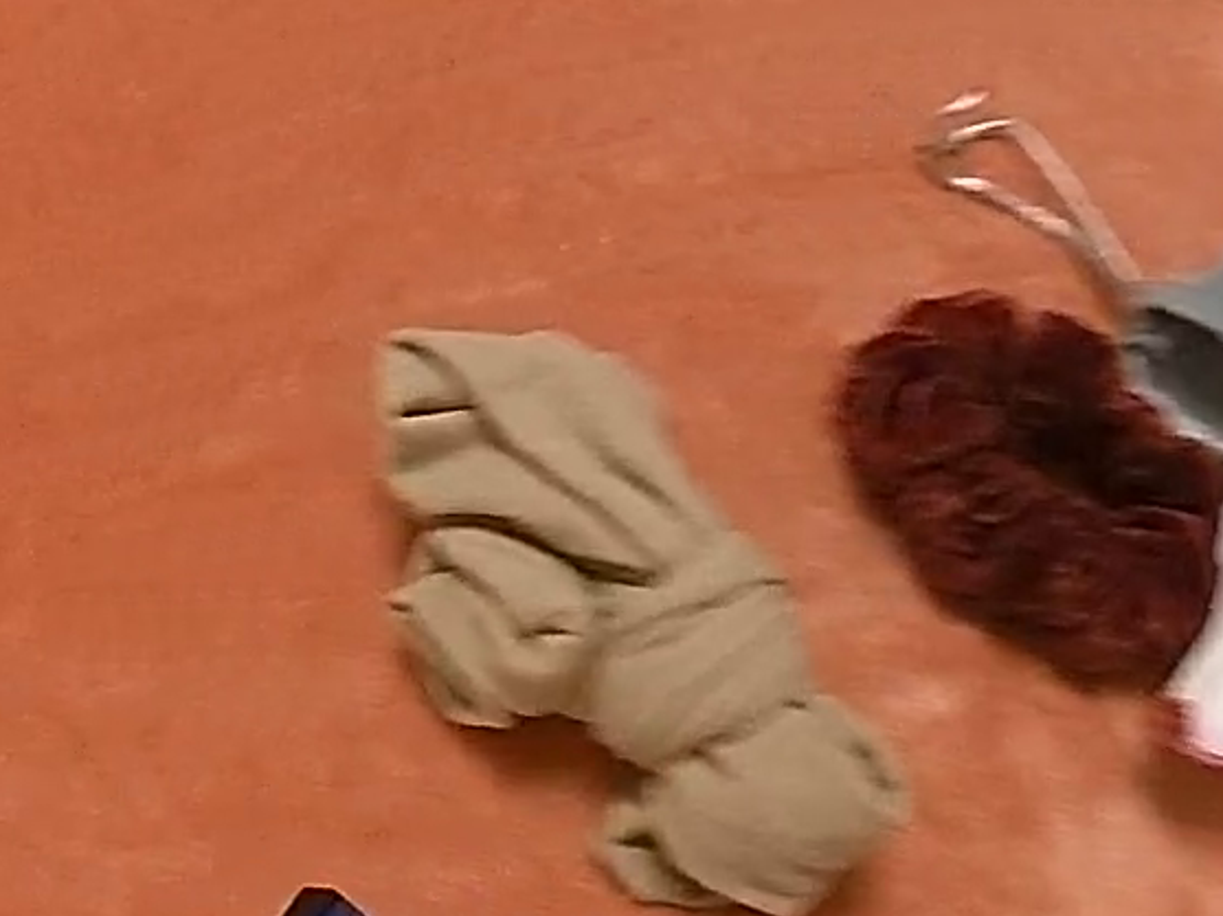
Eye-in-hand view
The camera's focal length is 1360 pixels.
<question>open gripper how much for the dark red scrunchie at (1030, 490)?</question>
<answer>5.9 cm</answer>
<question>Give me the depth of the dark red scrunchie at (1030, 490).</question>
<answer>25.4 cm</answer>
